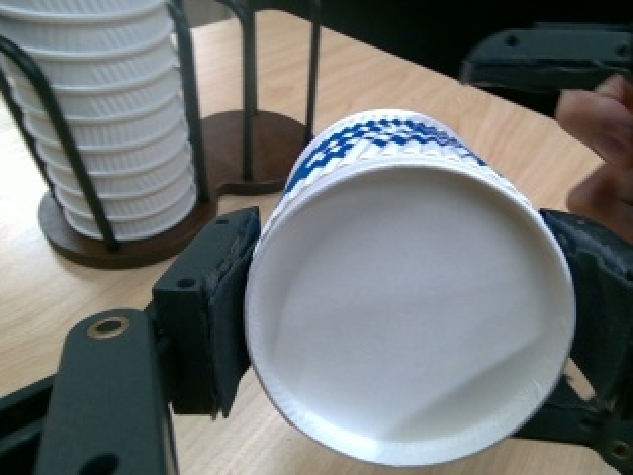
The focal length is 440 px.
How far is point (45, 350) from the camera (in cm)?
21.7
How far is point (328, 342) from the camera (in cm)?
8.5
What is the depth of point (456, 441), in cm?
8.7
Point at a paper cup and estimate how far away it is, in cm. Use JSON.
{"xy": [409, 302], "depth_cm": 8.3}
